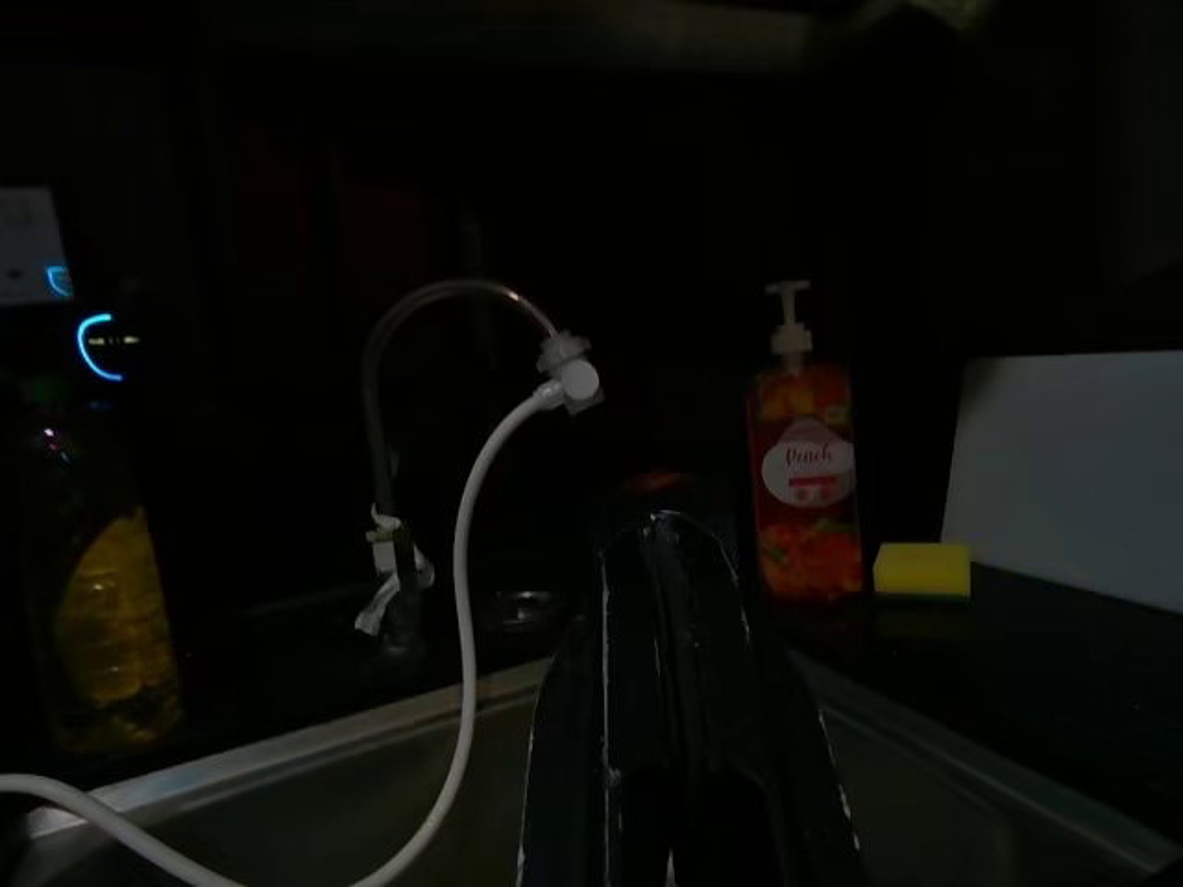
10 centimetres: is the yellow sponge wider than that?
Nope

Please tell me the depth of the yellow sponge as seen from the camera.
62.4 centimetres

